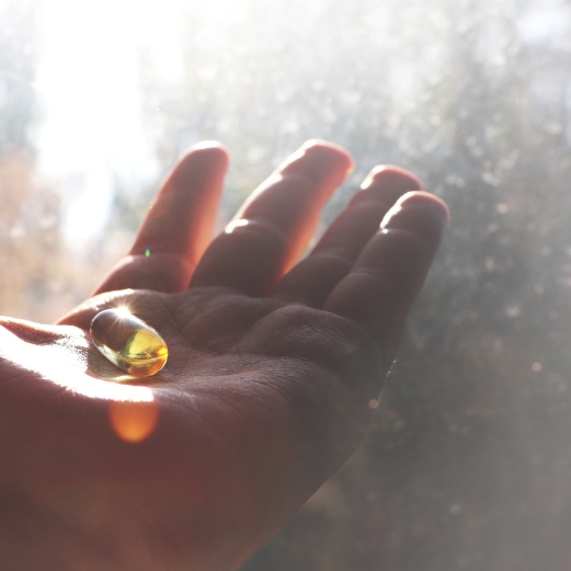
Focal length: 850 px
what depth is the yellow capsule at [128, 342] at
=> 21.9 centimetres
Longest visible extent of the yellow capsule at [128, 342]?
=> 2.2 centimetres
